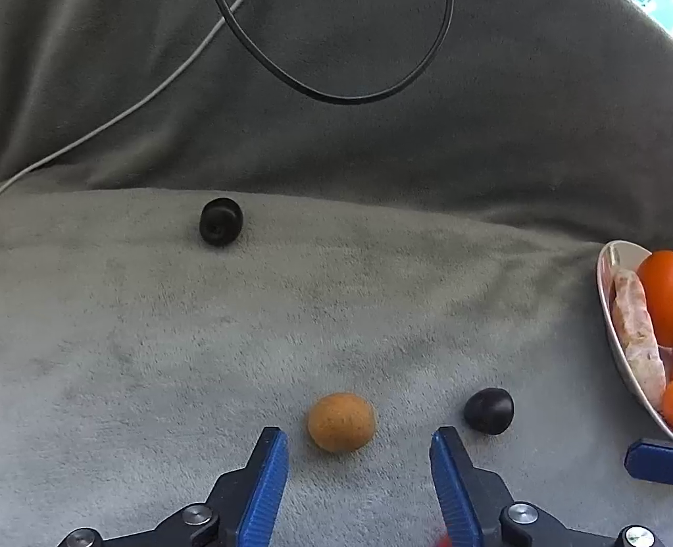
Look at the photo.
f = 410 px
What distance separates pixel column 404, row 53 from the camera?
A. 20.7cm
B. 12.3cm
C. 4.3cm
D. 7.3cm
A. 20.7cm

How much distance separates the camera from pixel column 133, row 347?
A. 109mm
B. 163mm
B. 163mm

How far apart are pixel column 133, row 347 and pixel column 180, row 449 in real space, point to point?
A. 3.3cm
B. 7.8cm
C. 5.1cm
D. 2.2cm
C. 5.1cm

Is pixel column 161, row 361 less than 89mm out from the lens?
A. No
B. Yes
A. No

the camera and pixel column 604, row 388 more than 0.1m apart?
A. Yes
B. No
A. Yes

